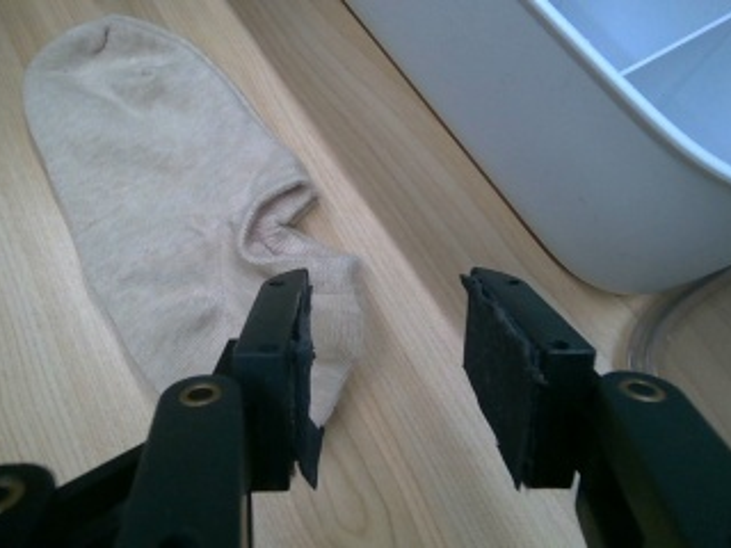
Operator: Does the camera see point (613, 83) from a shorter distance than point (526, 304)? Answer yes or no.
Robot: no
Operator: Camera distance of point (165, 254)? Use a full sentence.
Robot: Seen from the camera, point (165, 254) lies at a depth of 7.1 inches.
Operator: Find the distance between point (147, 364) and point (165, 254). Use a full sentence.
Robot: The segment joining point (147, 364) and point (165, 254) has a length of 1.6 inches.
